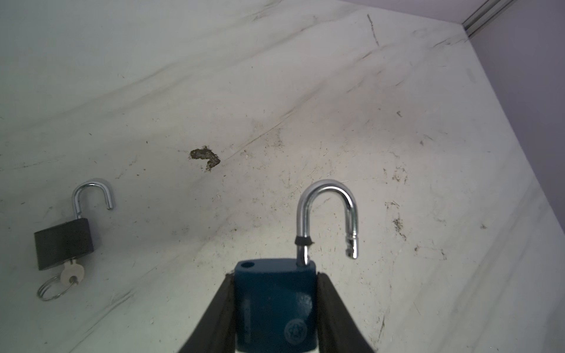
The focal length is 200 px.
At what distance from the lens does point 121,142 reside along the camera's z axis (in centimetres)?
20.2

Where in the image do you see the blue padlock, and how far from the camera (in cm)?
(275, 308), 8.4 cm

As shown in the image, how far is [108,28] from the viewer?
23.3 centimetres

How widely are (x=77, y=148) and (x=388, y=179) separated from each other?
0.36 meters

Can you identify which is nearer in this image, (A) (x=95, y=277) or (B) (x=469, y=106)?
(A) (x=95, y=277)

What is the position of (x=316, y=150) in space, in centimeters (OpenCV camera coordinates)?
(5.1, -2.9, 26.0)

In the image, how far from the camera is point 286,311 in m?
0.07

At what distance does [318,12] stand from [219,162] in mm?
304

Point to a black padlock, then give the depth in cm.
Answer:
(62, 242), 15.9 cm

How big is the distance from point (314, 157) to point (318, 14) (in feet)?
0.82

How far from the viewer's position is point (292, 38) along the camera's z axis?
0.31 meters

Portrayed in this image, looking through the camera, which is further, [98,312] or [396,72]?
[396,72]

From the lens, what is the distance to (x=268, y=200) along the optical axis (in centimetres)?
22.4

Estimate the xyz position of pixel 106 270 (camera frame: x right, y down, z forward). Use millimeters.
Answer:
(-147, 77, 170)

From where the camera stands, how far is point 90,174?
0.19 m

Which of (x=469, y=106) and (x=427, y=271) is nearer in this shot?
(x=427, y=271)

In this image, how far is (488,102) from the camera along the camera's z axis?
0.40 metres

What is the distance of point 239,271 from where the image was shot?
90mm

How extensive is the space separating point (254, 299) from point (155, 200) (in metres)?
0.16
